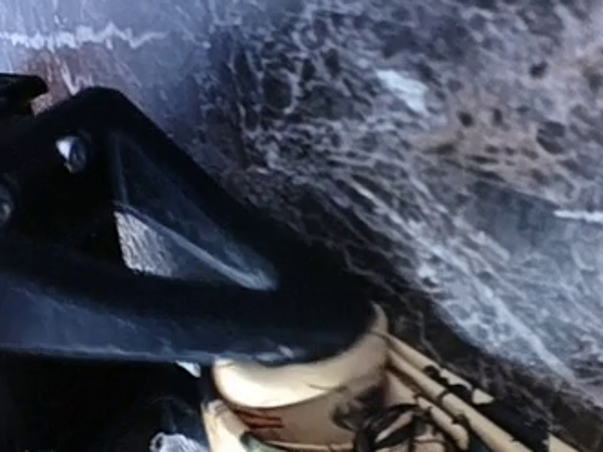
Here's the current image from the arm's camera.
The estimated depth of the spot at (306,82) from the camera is 9.5 centimetres.
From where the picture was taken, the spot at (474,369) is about 8.7 centimetres away.
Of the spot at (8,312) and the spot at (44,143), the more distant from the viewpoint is the spot at (44,143).
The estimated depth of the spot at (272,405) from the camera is 9.2 centimetres.
